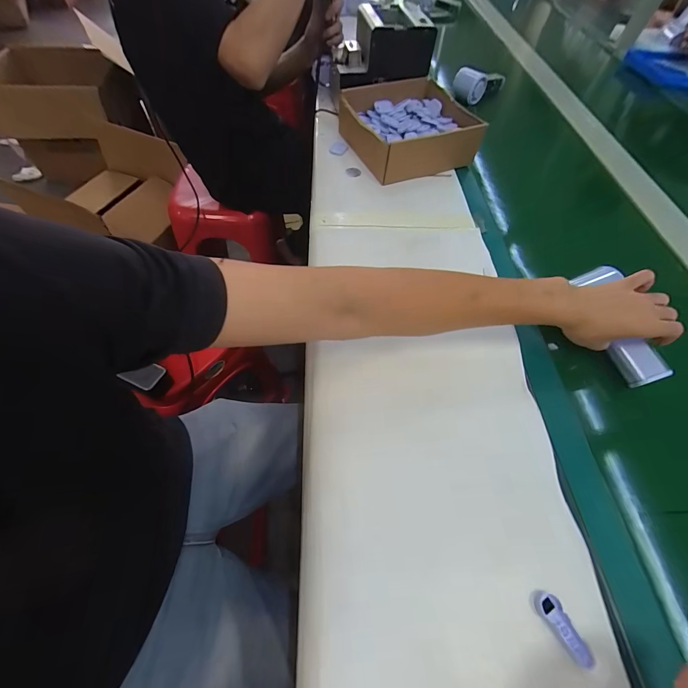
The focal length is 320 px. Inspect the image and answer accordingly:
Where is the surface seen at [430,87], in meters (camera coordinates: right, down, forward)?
(0.168, -0.500, 0.615)

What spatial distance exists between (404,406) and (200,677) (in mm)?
399

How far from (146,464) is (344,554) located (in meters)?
0.334

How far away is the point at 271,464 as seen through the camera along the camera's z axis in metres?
0.496

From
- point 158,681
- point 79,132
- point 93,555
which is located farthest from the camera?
point 79,132

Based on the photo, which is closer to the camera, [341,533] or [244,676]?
[341,533]

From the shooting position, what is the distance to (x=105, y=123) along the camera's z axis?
3.726 ft

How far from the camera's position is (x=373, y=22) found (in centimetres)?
58.1

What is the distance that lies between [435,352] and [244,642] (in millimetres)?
437

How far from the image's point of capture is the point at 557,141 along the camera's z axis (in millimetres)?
1352

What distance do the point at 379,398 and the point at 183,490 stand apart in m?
0.344

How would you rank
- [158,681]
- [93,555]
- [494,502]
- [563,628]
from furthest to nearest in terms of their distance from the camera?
[93,555]
[158,681]
[494,502]
[563,628]

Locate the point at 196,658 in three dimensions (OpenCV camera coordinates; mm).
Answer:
(-177, 377, 378)

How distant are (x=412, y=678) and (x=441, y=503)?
0.434 feet

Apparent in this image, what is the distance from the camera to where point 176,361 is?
63.8 cm

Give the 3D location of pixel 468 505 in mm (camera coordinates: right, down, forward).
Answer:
(126, 163, 319)

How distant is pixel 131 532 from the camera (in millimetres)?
434

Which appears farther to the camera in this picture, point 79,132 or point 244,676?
point 79,132

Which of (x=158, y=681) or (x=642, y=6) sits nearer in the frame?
(x=158, y=681)

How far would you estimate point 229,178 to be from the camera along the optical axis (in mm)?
1085

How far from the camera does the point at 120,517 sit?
0.435 meters

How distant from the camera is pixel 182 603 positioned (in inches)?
15.66

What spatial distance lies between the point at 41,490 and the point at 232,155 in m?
0.988
